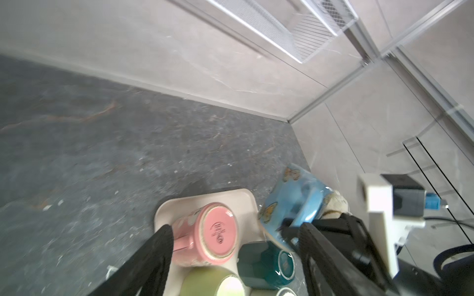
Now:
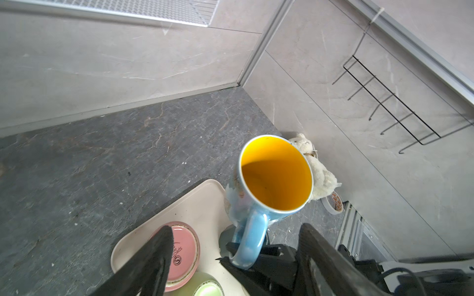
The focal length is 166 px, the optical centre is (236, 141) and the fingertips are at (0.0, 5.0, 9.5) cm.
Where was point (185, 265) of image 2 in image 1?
[225, 247]
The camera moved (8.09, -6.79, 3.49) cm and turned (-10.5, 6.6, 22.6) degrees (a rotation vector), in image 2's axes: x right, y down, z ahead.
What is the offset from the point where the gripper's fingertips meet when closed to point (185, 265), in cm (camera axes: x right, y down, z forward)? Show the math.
Same point in image 1: (225, 247)
Lens distortion: small
With the camera's turn undone = (225, 247) rotated by (10.5, -6.6, -22.6) degrees = (240, 209)
Disparity in y = 209 − 265 = -56 px
Pixels from centre = 209 − 141 = 68 px
Depth = (focal length × move down − pixels from centre × move ahead) / disparity = (166 × (-6.79) − 68 × 3.49) / (-56) = (-1127.14 − 237.32) / (-56) = -1364.46 / (-56) = 24.4 cm
Right of the camera ≈ -7.6 cm
Down from the camera ≈ 17.1 cm
Offset = (right, down, depth) − fingertips = (-7.6, 17.1, 24.4) − (0.0, 5.0, 9.5) = (-7.6, 12.1, 14.9) cm
Would the fingertips close on that exact spot? no
